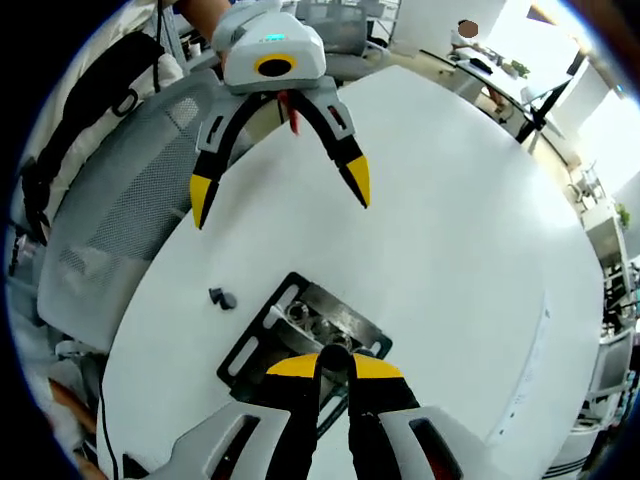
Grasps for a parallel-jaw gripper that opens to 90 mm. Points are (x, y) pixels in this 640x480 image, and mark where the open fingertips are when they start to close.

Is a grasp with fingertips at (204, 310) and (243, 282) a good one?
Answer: Yes

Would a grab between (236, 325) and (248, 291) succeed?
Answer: No

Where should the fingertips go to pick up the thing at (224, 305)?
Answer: [[217, 316], [230, 283]]

